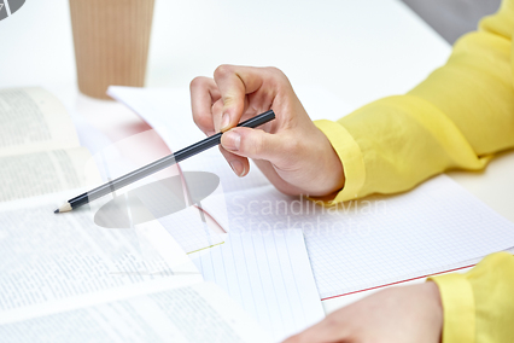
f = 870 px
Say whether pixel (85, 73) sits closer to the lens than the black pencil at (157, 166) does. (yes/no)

No

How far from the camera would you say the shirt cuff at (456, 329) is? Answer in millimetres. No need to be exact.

Maybe 521 millimeters.

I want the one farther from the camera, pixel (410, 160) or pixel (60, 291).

That's pixel (410, 160).

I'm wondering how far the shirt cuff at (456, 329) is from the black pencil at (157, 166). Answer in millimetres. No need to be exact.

They're about 240 millimeters apart.

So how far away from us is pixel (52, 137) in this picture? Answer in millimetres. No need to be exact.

Roughly 700 millimeters from the viewpoint.

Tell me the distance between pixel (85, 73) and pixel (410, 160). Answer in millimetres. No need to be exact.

~322 millimeters

